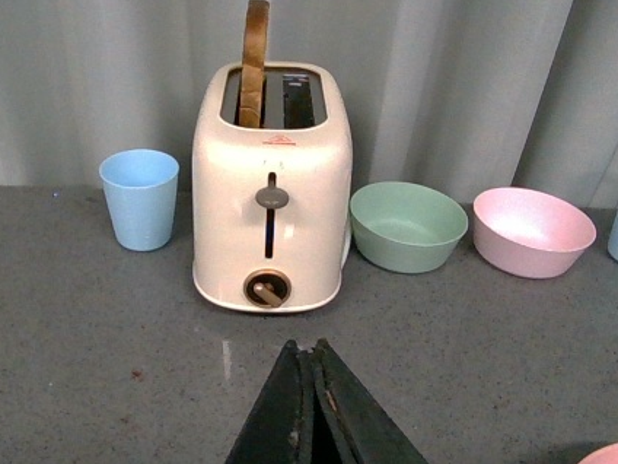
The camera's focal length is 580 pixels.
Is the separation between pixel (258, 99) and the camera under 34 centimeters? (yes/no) no
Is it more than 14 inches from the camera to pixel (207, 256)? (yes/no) yes
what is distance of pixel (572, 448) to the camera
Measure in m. 0.439 meters
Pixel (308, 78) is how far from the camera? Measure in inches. 22.9 inches
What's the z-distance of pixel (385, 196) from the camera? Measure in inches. 26.0 inches
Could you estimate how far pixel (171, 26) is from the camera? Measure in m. 0.608 meters
